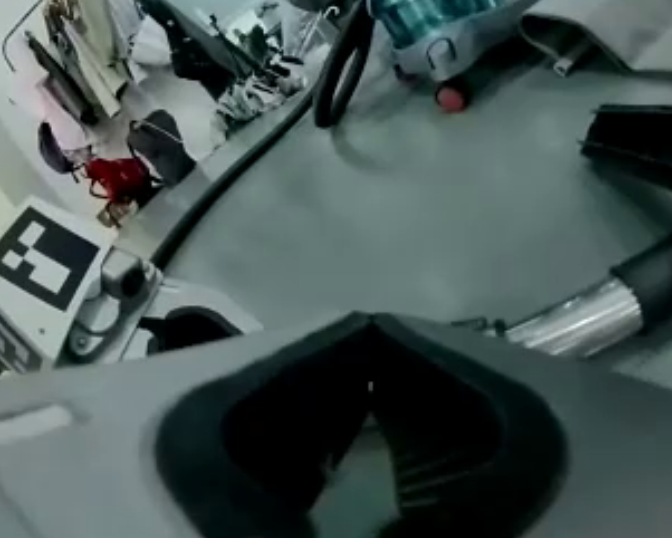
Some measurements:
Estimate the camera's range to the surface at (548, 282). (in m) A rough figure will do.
The surface at (548, 282) sits about 0.20 metres away.
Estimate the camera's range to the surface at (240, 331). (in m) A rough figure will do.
The surface at (240, 331) sits about 0.24 metres away.
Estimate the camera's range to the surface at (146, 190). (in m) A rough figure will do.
The surface at (146, 190) sits about 2.07 metres away.
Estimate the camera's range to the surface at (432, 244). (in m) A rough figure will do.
The surface at (432, 244) sits about 0.30 metres away.
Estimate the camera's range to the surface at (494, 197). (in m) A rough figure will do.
The surface at (494, 197) sits about 0.28 metres away.
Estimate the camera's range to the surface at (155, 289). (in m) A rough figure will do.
The surface at (155, 289) sits about 0.22 metres away.
